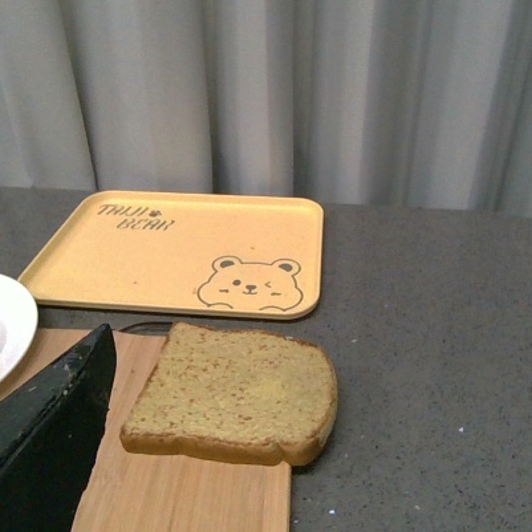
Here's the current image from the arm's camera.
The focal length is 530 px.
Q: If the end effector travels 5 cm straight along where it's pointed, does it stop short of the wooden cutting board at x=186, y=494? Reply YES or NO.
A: YES.
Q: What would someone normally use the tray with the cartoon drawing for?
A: A tray like that is normally used for carrying or serving food and drinks.
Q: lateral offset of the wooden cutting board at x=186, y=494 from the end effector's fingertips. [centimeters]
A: Left by 6.8 cm.
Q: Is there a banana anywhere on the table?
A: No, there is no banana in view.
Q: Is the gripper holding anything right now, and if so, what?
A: No, it isn't holding anything.
